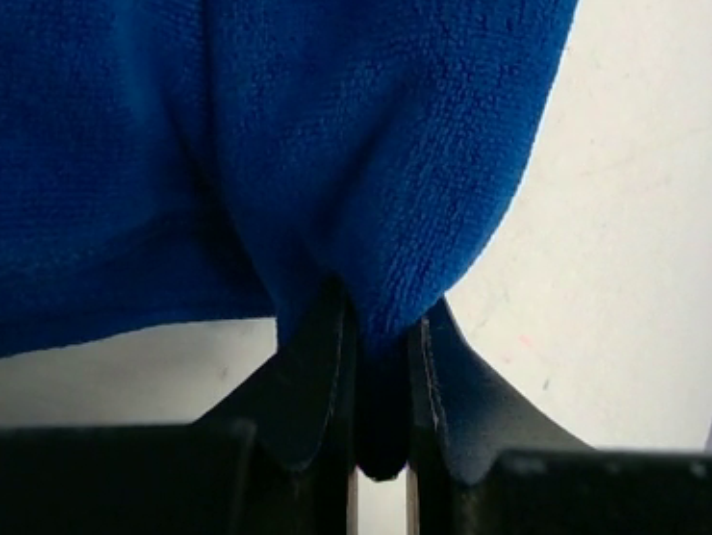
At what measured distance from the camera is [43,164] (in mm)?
127

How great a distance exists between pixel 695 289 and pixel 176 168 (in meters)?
0.415

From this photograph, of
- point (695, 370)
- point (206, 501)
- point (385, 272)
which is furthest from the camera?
point (695, 370)

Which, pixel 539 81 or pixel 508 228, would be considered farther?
pixel 508 228

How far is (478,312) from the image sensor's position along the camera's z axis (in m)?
0.272

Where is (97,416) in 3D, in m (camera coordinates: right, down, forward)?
(-0.053, 0.031, 0.161)

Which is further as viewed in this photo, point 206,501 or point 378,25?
point 378,25

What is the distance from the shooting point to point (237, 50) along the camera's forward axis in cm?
14.3

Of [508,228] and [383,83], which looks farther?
[508,228]

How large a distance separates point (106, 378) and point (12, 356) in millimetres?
21

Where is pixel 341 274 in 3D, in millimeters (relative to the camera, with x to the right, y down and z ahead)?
(-2, 1, 131)

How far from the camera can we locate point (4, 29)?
0.117 metres

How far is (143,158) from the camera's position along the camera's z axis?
0.141 meters

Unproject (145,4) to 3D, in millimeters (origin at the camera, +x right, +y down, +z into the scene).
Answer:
(-38, -48, 135)

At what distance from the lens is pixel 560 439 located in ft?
0.254

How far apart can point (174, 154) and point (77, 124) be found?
0.023 metres

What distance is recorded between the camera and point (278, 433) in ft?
0.261

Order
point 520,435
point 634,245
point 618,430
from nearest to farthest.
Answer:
point 520,435 → point 634,245 → point 618,430

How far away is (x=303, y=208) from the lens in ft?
0.458

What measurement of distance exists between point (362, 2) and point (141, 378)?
0.302 ft

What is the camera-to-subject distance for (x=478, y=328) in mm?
274

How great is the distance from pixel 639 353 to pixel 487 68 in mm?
328

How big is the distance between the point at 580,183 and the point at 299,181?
20.6 centimetres
